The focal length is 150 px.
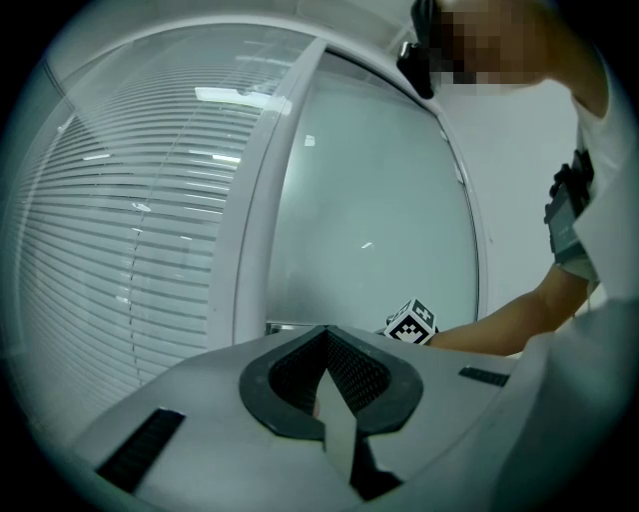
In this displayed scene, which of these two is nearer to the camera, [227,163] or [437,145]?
[227,163]

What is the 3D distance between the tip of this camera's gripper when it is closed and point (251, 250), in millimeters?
142

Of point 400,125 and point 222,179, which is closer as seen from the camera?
point 222,179

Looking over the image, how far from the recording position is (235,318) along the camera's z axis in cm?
17.3

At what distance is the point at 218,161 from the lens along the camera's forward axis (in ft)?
0.62

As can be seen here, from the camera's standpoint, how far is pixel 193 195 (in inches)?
6.78

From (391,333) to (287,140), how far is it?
0.40 m

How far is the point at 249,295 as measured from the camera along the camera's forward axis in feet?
0.61

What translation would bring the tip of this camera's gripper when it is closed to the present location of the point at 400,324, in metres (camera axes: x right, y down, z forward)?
(0.133, 0.067, 0.118)

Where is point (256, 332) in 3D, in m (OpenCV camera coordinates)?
(-0.088, 0.109, 0.188)

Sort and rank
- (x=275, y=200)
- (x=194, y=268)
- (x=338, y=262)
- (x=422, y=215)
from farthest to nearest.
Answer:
(x=422, y=215) → (x=338, y=262) → (x=275, y=200) → (x=194, y=268)

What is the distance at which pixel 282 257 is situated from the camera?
25.5 centimetres

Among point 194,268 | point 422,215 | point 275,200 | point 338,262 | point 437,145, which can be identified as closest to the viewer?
point 194,268

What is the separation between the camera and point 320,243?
28.7 cm

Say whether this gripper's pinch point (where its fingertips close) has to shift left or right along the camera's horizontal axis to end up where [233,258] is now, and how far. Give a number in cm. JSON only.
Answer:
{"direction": "left", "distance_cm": 12.1}

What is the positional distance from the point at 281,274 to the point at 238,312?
96mm

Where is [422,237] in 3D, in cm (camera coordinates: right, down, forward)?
(30.6, -5.1, 39.4)

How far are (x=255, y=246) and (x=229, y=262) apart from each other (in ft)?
0.13

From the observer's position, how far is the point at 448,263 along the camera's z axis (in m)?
0.43

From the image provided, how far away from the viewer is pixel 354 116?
368 mm

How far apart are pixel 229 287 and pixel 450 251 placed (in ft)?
2.12

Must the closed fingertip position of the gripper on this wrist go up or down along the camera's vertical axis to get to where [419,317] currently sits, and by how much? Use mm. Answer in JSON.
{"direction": "down", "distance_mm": 51}

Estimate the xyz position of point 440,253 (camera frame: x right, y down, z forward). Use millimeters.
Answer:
(398, -4, 416)

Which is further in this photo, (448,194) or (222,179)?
(448,194)

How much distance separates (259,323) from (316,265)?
0.14 m

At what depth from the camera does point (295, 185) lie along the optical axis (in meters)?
0.28

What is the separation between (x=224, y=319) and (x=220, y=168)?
0.717 feet
